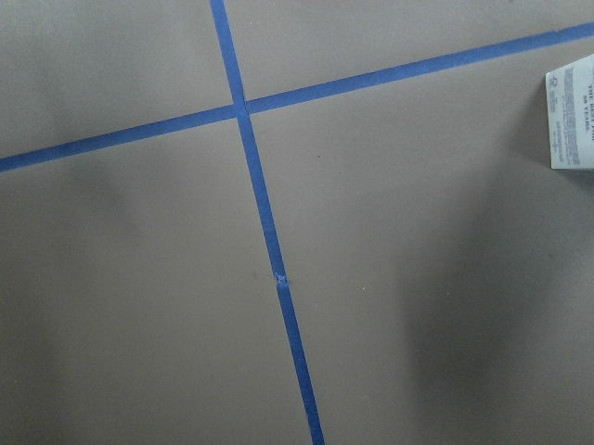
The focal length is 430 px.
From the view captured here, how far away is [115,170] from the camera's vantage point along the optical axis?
33.1 cm

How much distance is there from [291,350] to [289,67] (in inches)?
8.60

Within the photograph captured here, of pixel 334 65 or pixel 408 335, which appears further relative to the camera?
pixel 408 335

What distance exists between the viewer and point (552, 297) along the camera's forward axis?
331 mm

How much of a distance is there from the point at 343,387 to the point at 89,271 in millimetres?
223

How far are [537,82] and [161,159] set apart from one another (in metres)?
0.282

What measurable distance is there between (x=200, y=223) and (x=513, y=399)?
0.285 metres

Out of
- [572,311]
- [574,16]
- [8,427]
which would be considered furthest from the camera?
[8,427]

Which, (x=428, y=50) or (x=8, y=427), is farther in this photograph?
(x=8, y=427)

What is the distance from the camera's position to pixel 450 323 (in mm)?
337

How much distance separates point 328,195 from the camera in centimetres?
32.8

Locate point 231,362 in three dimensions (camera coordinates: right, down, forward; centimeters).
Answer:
(-5.3, 11.1, 34.8)

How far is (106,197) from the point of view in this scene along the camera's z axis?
334mm

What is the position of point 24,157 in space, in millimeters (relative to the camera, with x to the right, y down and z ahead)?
(-211, -53, 333)

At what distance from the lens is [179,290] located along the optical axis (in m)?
0.342

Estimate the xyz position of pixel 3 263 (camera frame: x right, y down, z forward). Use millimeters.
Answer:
(-236, 31, 344)

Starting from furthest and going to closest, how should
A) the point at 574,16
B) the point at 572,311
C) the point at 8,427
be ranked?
the point at 8,427 → the point at 572,311 → the point at 574,16

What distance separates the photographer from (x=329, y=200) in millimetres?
328

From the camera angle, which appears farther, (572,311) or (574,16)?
(572,311)

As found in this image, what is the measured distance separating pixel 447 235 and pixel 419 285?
4.4 cm

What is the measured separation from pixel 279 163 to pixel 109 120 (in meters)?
0.133

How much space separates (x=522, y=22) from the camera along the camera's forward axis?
30.6 cm

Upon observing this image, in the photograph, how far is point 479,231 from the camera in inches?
12.86
